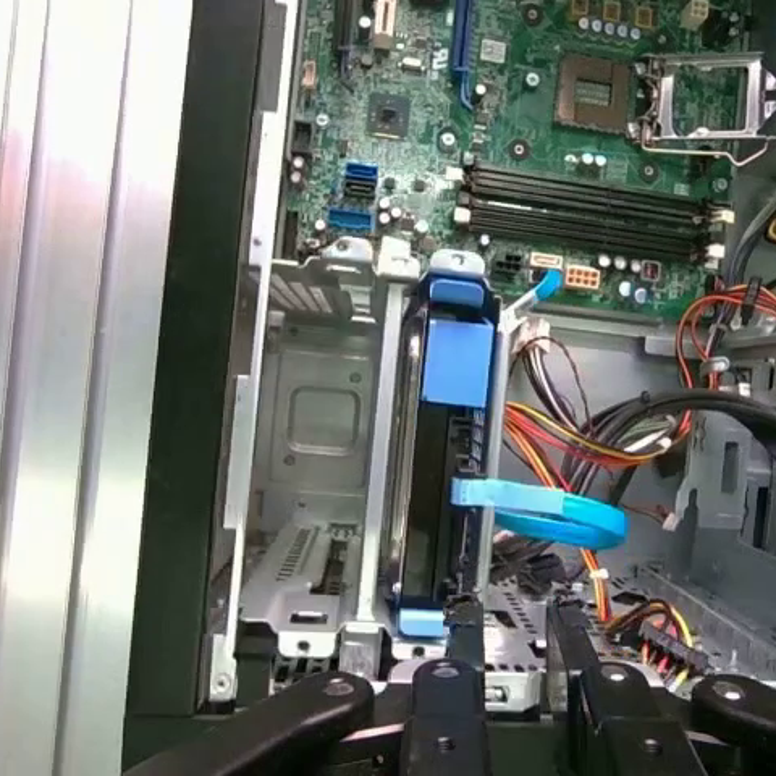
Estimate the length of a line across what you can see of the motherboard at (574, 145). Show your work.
Physical size ~ 24.5 cm
Endpoints: (296, 116), (732, 163)
Size in pixels = sqrt((732 - 296)**2 + (163 - 116)**2) = 439 px
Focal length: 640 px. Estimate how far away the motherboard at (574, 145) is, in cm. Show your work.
Distance from the camera = focal length * physical size / size in pixels = 640 * 24.5 / 439 = 35.7 cm
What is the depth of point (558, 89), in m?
0.353
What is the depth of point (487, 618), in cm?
26.4
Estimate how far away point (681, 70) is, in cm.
36.4
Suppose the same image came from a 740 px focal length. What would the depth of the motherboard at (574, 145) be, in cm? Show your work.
Distance from the camera = focal length * physical size / size in pixels = 740 * 24.5 / 439 = 41.3 cm
